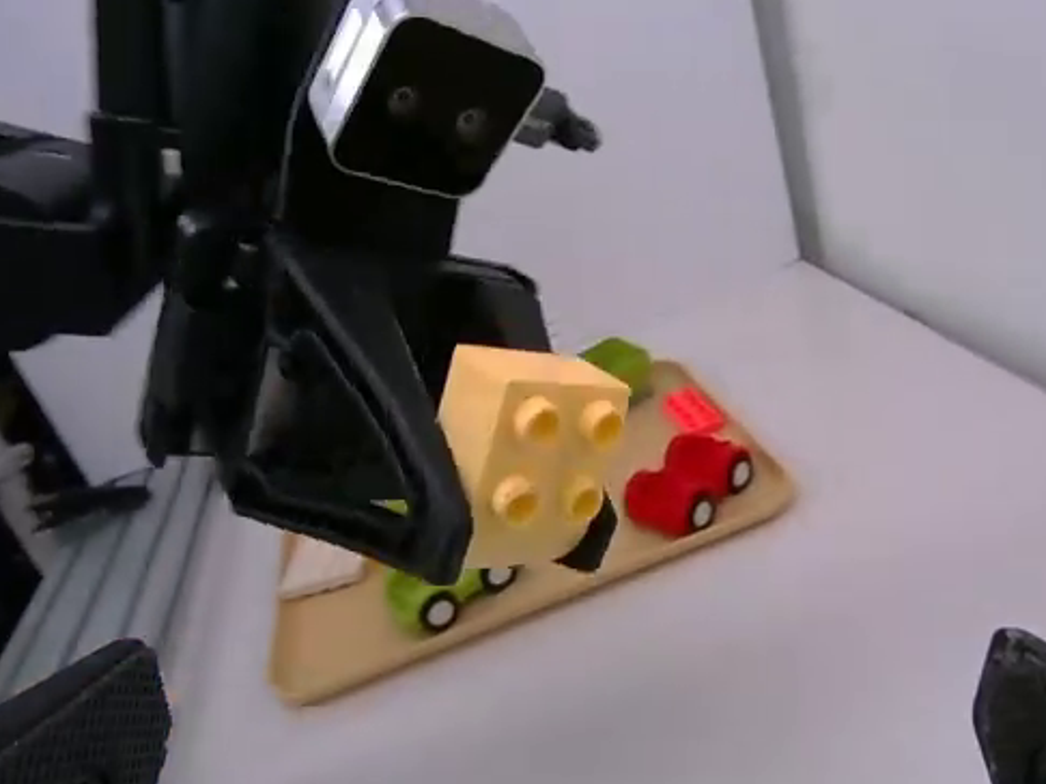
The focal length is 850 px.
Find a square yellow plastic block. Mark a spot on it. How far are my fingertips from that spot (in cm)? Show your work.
Where the fingertips would meet: at (568, 681), depth ~ 9.5 cm
Square yellow plastic block: at (532, 459), depth ~ 16.3 cm
Forward = object depth - fingertip depth = 16.3 - 9.5 = 6.8 cm
Right of the fingertips ~ -0.6 cm
Down from the fingertips ~ -1.8 cm
Total distance = sqrt(forward**2 + right**2 + down**2) = sqrt(6.8**2 + (-0.6)**2 + (-1.8)**2) = 7.1 cm
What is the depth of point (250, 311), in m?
0.207
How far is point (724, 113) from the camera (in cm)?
86.3
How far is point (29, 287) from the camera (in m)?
0.249
